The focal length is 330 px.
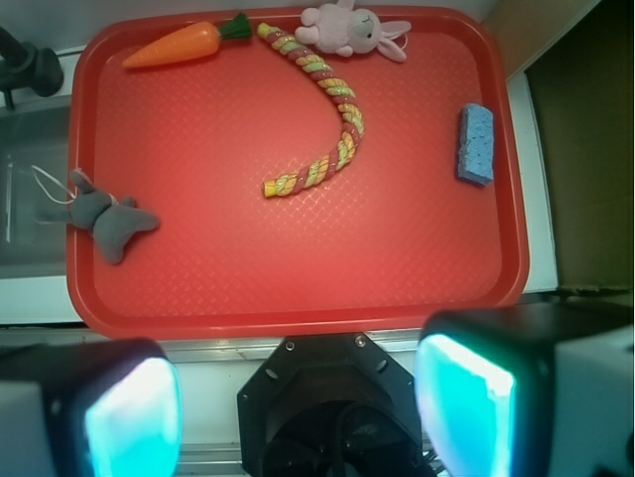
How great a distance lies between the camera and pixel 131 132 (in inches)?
11.79

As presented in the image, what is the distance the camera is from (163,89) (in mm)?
303

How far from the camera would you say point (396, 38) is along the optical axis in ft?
1.019

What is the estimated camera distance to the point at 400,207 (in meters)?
0.299

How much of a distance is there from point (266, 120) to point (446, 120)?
17.2 centimetres

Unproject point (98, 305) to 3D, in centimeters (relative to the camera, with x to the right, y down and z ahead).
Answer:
(-18.0, 5.5, 28.2)

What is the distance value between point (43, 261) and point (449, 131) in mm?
410

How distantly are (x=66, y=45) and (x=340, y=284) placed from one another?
1.210 feet

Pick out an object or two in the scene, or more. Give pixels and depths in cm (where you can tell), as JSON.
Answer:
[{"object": "carrot toy", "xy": [179, 44], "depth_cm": 28.8}, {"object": "blue sponge", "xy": [476, 144], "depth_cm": 29.3}, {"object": "pink bunny", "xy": [352, 28], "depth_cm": 28.1}, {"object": "braided rope toy", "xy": [351, 118]}, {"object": "red tray", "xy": [299, 289], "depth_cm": 29.1}, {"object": "grey bunny", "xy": [104, 219], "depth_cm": 26.9}]

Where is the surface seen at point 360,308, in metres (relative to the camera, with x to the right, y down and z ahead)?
(0.053, 0.058, 0.291)

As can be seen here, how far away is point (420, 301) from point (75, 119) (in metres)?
0.358

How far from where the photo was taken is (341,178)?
30.0 centimetres

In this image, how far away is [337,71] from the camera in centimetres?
30.7

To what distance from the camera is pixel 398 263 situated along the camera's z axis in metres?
0.295

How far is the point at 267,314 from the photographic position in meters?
0.287
